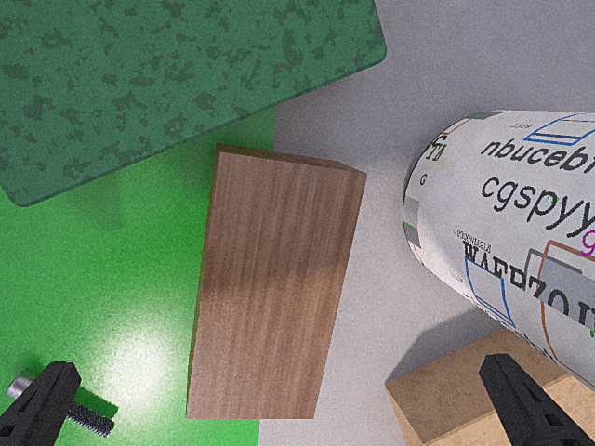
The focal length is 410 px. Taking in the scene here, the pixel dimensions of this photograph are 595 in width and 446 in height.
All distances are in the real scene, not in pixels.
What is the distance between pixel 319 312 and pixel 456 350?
8.4cm

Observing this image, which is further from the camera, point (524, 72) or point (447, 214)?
point (524, 72)

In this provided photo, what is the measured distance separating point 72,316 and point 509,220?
13.7 centimetres

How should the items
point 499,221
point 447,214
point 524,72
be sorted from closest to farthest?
point 499,221, point 447,214, point 524,72

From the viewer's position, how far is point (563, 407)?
0.154 meters

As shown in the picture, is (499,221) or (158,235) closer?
(499,221)

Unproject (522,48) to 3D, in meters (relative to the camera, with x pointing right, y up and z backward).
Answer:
(0.079, 0.061, -0.148)

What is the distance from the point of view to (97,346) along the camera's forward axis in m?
0.142

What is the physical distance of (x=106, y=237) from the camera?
0.133 metres

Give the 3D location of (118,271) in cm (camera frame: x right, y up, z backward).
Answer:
(-6.0, -1.6, -13.7)

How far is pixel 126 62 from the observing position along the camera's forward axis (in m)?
0.099

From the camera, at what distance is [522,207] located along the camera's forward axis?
0.319 feet

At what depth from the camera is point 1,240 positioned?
0.126 m

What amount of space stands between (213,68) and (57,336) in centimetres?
10.5

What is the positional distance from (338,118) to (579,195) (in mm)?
76

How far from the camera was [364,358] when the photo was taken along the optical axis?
0.170m

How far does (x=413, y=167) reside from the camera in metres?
0.151

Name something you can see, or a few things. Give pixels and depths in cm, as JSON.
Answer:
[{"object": "block", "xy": [270, 282], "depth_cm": 12.1}, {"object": "can", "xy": [563, 242], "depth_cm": 8.5}, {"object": "box", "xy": [464, 404], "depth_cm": 15.3}, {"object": "sponge", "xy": [123, 73], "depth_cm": 9.9}, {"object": "bolt", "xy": [74, 412], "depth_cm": 14.1}]
